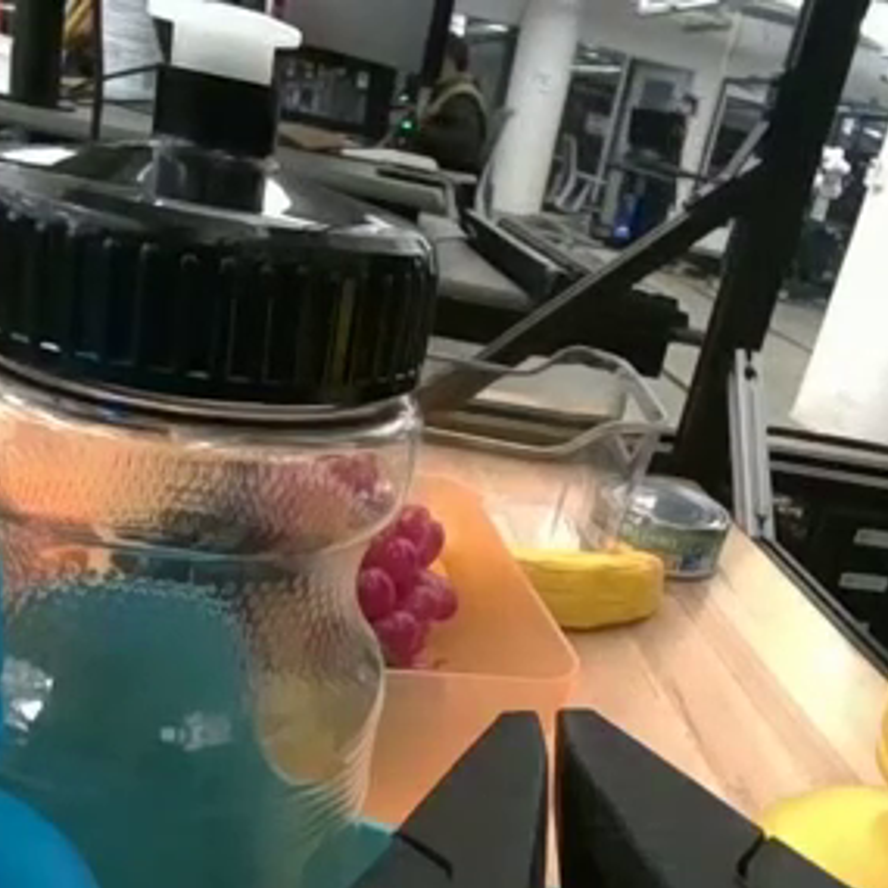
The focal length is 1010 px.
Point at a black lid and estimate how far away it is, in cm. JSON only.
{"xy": [157, 269], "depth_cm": 11.6}
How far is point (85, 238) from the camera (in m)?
0.115
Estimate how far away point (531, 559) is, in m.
0.507
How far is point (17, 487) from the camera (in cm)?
13.2
